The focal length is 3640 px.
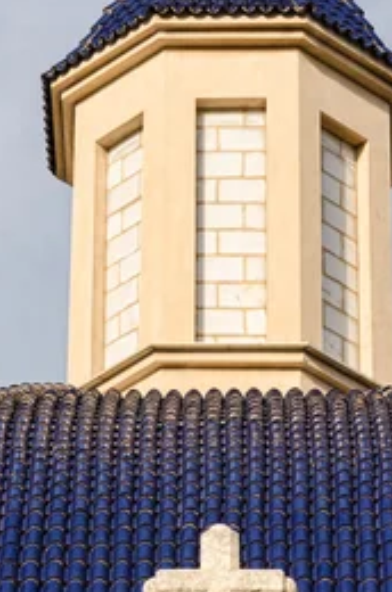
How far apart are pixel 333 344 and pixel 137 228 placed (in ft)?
7.92

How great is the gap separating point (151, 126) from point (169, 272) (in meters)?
1.84

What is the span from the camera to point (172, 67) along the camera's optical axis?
37.7 metres

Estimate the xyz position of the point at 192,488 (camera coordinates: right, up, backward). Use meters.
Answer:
(-0.03, -1.69, -31.98)

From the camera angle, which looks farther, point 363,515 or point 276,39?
point 276,39

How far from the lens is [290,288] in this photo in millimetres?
36497

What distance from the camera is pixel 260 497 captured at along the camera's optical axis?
1254 inches

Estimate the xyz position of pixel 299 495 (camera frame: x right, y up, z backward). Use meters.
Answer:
(0.91, -1.75, -31.90)

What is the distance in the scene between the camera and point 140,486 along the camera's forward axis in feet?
105

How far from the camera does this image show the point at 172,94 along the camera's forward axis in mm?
37524

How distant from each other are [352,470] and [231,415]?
1.84 m

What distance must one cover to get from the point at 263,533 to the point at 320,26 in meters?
8.21

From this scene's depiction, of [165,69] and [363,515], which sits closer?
[363,515]

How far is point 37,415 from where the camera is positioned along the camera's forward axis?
33698 mm

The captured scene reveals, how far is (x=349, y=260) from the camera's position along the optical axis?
37650mm

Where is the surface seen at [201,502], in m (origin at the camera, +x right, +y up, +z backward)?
(0.05, -1.80, -31.71)

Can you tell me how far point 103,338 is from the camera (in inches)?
1467

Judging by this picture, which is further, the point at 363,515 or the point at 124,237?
the point at 124,237

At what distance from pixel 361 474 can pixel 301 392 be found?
2653 mm

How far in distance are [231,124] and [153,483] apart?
21.6 ft

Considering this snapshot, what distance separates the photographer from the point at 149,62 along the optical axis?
3802 cm
